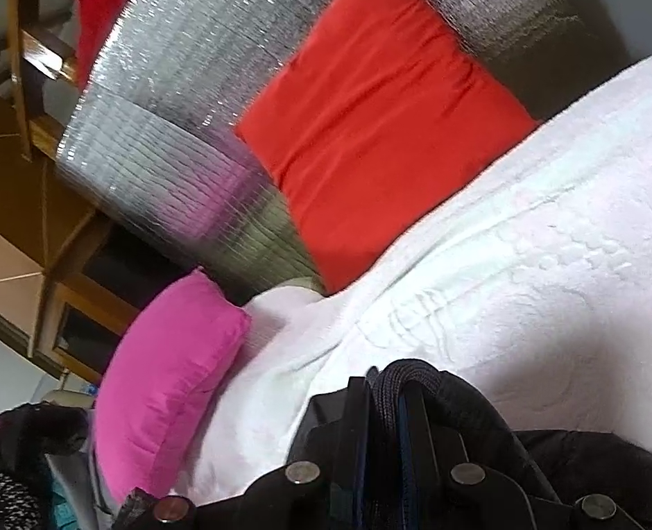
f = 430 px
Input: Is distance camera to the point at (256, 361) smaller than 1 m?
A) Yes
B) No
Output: A
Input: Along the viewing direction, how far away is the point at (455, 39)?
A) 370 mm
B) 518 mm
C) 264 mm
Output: B
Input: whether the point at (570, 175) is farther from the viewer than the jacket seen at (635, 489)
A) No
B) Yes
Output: B
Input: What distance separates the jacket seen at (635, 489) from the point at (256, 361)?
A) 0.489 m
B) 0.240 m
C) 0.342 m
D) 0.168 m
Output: A
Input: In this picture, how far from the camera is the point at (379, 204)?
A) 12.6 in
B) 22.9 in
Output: B
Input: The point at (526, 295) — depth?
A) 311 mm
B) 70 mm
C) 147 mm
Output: A
